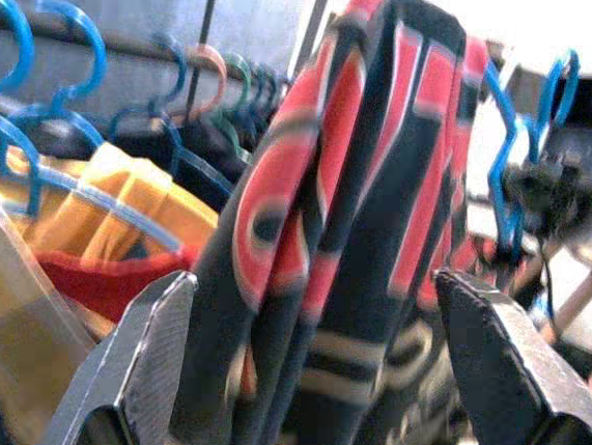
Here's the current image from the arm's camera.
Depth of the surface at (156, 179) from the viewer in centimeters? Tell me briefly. Looking through the camera, the surface at (156, 179) is about 28.4 centimetres away.
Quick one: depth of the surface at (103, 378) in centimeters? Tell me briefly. The surface at (103, 378) has a depth from the camera of 6.9 centimetres.
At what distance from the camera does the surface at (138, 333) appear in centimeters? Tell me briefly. Measured from the camera, the surface at (138, 333) is 7.7 centimetres away.
